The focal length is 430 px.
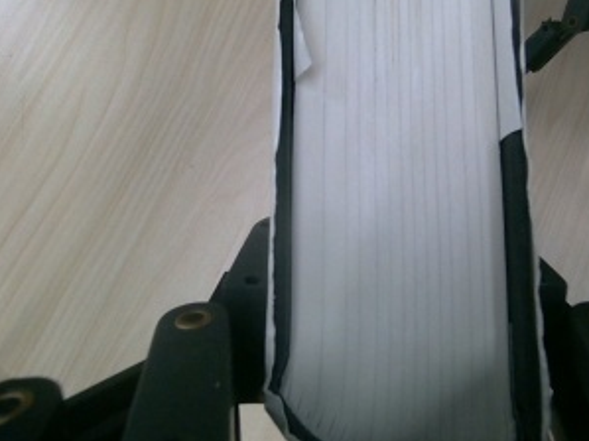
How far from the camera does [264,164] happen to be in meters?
0.288

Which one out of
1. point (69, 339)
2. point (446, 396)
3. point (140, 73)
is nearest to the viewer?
point (446, 396)

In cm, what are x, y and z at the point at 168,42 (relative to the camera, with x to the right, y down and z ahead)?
(-8.9, -12.8, 31.4)

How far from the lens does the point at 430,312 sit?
71mm

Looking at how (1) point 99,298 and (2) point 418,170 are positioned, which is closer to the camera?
(2) point 418,170

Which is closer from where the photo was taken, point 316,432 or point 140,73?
point 316,432

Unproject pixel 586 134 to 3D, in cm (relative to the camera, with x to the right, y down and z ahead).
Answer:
(19.6, -5.8, 26.9)

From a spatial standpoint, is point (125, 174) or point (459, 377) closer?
point (459, 377)

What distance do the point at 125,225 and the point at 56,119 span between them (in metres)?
0.094

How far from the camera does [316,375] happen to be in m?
0.073

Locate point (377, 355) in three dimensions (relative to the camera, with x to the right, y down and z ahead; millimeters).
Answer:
(14, 23, 71)

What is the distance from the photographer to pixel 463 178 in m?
0.073

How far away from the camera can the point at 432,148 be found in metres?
0.074

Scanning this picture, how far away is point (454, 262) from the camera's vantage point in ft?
0.234

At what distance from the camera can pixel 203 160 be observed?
294mm

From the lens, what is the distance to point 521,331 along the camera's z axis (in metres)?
0.068

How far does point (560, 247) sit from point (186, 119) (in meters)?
0.261

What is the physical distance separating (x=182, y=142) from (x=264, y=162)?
0.059 m

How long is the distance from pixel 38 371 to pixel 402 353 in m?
0.280

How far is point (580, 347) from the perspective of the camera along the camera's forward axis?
2.44 inches

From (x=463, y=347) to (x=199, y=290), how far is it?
0.740 feet

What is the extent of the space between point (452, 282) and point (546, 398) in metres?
0.023

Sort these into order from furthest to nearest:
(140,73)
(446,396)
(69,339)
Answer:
1. (140,73)
2. (69,339)
3. (446,396)
